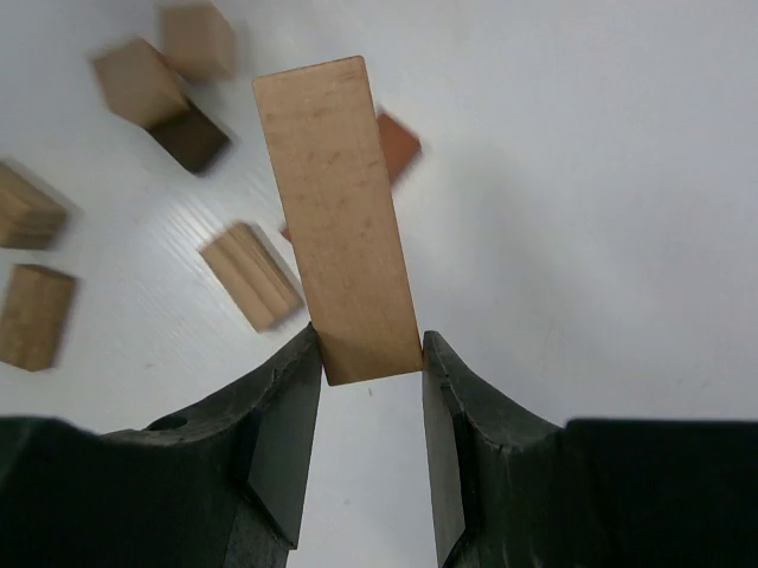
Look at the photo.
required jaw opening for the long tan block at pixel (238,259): 32 mm.
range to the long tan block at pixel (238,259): 271 mm.
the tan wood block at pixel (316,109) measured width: 28 mm.
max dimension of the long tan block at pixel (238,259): 60 mm.
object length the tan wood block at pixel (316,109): 86 mm.
